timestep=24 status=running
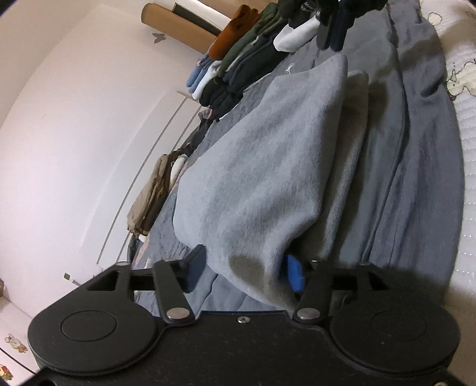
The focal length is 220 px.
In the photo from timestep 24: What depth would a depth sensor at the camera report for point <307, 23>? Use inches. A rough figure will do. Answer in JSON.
{"estimate_in": 16}
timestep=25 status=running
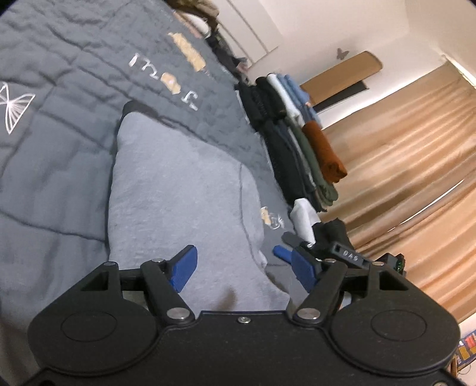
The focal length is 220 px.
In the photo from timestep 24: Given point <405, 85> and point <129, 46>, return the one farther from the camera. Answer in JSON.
{"estimate": "point <129, 46>"}
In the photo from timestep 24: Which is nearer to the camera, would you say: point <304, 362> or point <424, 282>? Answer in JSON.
{"estimate": "point <304, 362>"}
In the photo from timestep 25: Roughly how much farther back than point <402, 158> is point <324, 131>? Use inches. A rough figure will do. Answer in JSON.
{"estimate_in": 19}
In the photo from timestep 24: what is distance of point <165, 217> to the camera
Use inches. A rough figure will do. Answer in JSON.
{"estimate_in": 43}
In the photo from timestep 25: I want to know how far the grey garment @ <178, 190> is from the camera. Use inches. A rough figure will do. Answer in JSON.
{"estimate_in": 8}
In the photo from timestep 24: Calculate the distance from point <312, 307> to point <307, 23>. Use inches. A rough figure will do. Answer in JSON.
{"estimate_in": 23}
